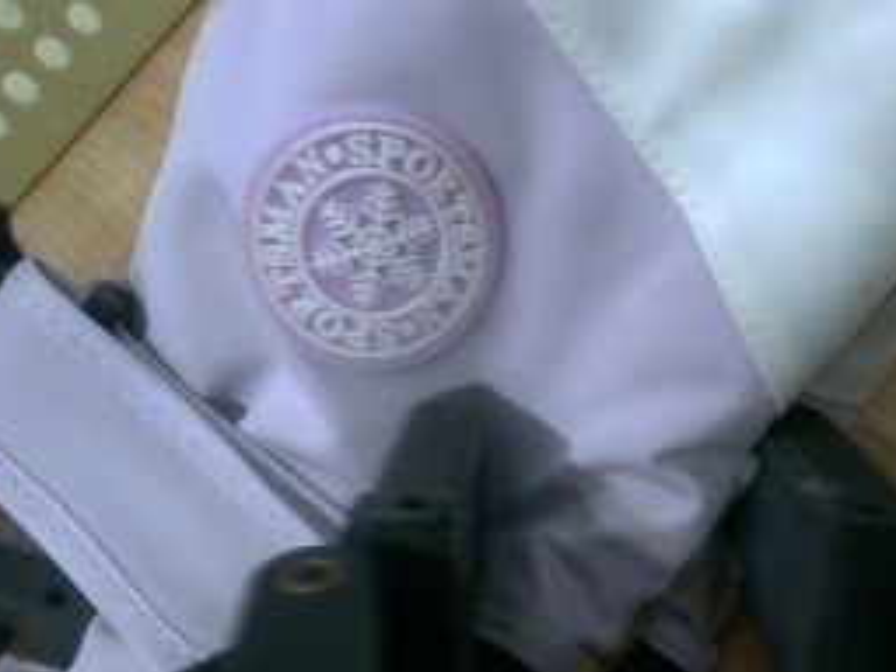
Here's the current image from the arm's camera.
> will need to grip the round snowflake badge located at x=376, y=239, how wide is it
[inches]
approximately 1.2 in
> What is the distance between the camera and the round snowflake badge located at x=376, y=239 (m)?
approximately 0.094 m
